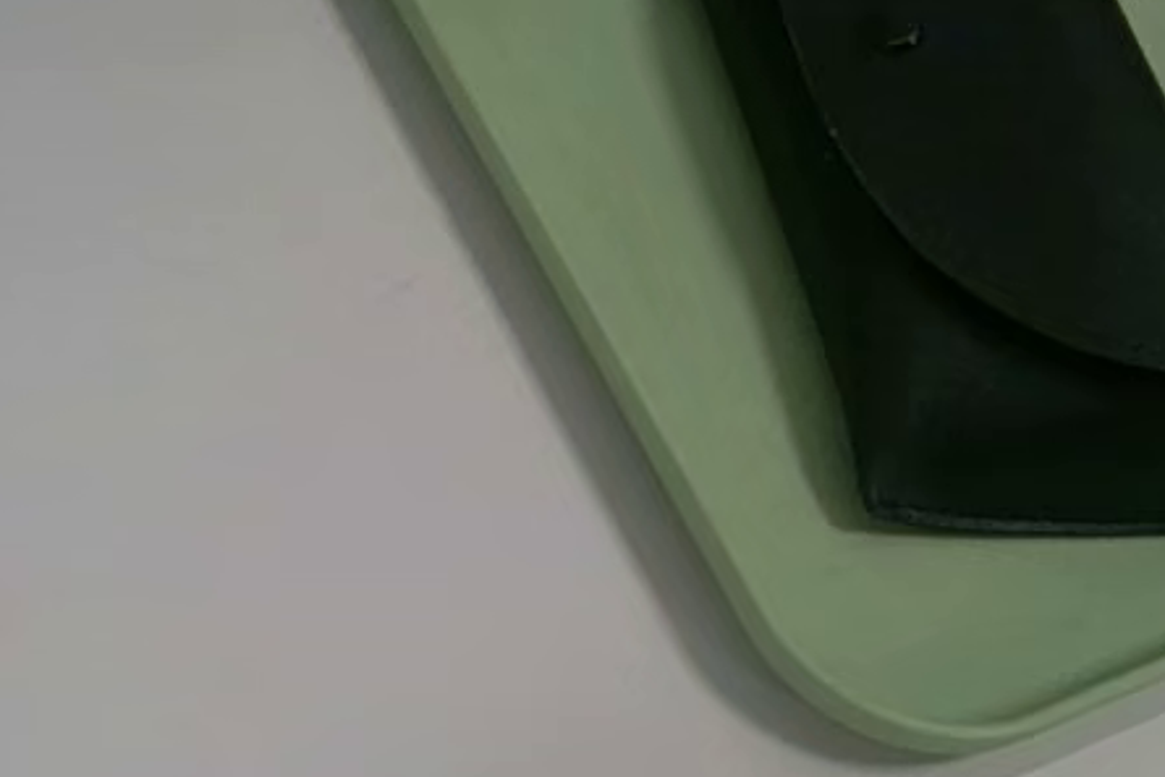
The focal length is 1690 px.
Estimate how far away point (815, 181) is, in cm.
29.2
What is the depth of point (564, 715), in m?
0.265
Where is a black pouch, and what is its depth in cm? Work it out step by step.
Location: (1069, 378)
Endpoints: (790, 241), (1151, 68)
Apparent span = sqrt((1151 - 790)^2 + (241 - 68)^2) = 400 px
Actual span: about 6.9 cm
Depth = focal length * actual span / apparent span = 1690 * 6.9 / 400 = 29.2 cm
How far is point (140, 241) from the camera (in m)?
0.292
